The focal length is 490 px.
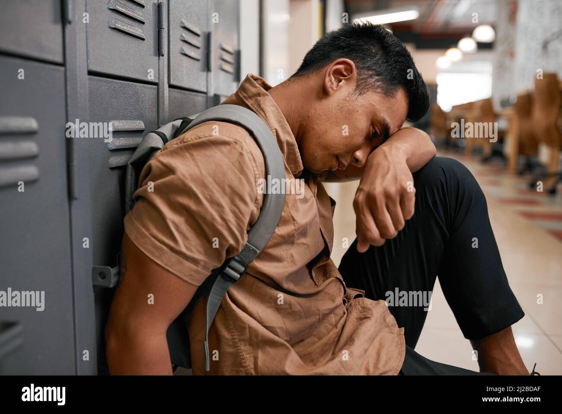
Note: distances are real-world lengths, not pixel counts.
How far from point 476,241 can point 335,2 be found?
7380mm

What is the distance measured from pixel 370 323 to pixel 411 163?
0.33m

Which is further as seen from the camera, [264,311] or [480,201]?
[480,201]

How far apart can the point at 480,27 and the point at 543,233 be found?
8089 mm

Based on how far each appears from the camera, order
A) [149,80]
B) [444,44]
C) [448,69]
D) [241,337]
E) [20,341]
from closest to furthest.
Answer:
[20,341] → [241,337] → [149,80] → [444,44] → [448,69]

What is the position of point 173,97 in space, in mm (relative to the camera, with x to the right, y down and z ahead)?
(-249, -253, 1134)

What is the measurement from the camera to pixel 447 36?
14.6m

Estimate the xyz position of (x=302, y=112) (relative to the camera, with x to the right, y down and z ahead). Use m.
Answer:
(0.04, -0.18, 0.92)

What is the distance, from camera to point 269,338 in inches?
30.6

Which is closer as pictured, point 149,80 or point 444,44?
point 149,80

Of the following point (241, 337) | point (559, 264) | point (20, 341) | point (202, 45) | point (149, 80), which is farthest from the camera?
point (559, 264)

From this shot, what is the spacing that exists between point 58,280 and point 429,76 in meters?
16.9

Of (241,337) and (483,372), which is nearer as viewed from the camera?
(241,337)

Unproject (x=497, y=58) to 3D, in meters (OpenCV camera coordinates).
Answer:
(4.75, -3.25, 10.77)

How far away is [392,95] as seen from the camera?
92 centimetres

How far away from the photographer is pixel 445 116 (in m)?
12.1

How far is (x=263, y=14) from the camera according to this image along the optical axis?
8.05 ft

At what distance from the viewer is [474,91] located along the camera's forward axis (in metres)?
18.6

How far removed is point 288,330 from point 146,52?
599 mm

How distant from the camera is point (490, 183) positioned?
5.25 meters

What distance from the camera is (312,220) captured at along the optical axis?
86cm

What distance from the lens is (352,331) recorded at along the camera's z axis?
898 millimetres

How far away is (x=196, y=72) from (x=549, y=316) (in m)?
1.42
